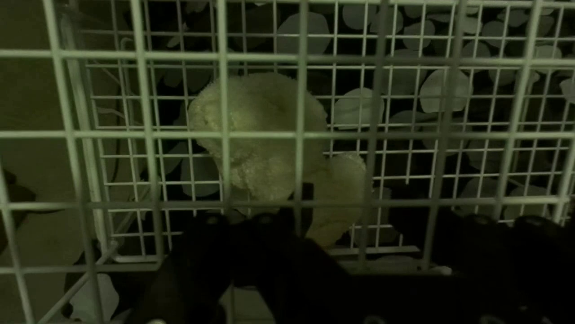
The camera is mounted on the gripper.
Prompt: From the viewpoint of this shot, is the spot at (472, 183) under 15 in away?
Response: No.

Prompt: The spot at (539, 219) — depth in inches? Leave out the unit.
Response: 5

Prompt: What's the depth of the spot at (477, 240) in this frame in inches? Leave out the unit.
Response: 4

Prompt: How long would a straight line from the spot at (112, 282) to the spot at (435, 235) be in inches? Leave out the unit.
Response: 20

Prompt: Between the spot at (435, 235) and the spot at (188, 293), which is at greater depth?
Response: spot at (435, 235)

Prompt: I need to know which is nearer the camera, the spot at (112, 282) or the spot at (549, 235).
Response: spot at (549, 235)

